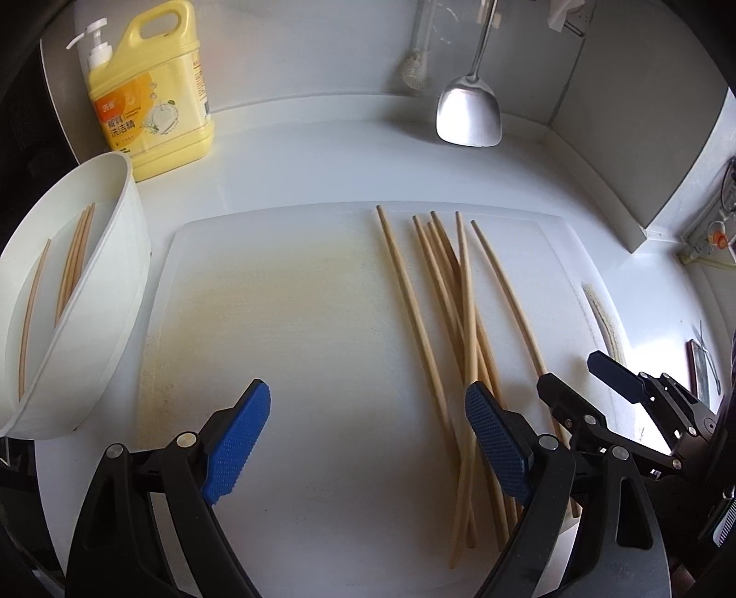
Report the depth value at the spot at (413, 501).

About 12.0 centimetres

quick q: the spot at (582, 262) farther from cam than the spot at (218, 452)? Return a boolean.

True

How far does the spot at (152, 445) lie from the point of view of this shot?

About 11.8 centimetres

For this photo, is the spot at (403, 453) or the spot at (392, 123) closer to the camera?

The spot at (403, 453)

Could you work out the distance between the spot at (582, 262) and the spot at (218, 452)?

About 31.4 centimetres

